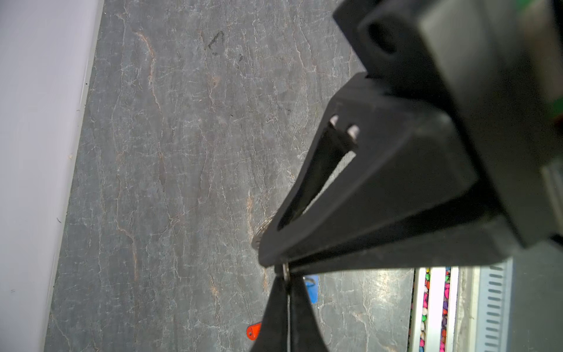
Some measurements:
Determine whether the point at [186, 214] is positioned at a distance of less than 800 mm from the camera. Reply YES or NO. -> YES
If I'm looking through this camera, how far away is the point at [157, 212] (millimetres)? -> about 400 mm
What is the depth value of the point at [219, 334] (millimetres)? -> about 366 mm
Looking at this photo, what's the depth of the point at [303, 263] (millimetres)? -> about 81 mm
